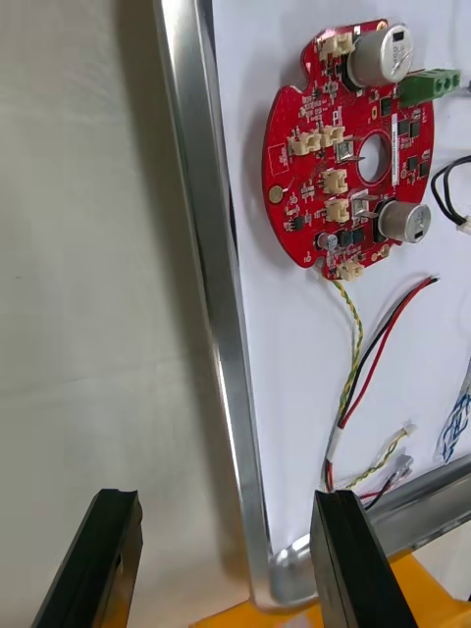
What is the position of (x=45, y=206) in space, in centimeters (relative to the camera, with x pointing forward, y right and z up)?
(12.4, -5.8, 3.4)

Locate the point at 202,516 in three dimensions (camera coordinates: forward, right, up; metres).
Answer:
(0.214, -0.014, -0.113)

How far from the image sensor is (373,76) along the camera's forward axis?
0.14 metres

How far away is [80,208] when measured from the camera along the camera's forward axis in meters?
0.13

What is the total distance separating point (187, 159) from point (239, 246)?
0.150 ft

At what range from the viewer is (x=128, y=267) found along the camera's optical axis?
0.14m

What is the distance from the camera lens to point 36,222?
0.408 ft

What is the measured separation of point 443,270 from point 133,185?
0.546ft

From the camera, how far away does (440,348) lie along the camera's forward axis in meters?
0.23

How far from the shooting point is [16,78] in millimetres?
108

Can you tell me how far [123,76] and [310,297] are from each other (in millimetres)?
114

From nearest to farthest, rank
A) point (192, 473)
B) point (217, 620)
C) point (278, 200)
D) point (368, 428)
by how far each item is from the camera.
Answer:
point (278, 200), point (192, 473), point (368, 428), point (217, 620)

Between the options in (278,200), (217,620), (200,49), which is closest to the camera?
(200,49)

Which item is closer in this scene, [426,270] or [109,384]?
[109,384]

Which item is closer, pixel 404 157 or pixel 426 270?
pixel 404 157

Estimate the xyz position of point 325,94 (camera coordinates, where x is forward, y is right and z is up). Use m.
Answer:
(0.140, 0.036, 0.080)

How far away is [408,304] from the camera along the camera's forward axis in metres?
0.21

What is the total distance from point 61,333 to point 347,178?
0.13m

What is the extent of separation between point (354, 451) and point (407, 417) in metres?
0.04

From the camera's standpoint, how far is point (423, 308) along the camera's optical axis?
212 mm

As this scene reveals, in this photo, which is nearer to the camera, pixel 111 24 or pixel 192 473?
pixel 111 24

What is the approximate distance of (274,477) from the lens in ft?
0.73

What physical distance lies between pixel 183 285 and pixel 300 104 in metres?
0.08
